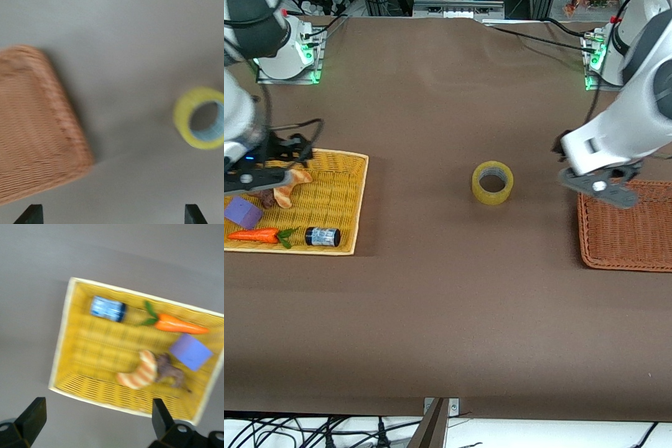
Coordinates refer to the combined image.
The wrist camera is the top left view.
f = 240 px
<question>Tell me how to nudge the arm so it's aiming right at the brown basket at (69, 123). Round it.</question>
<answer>left 9 cm; up 4 cm</answer>
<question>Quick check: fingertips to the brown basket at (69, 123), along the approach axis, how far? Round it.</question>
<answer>about 23 cm</answer>
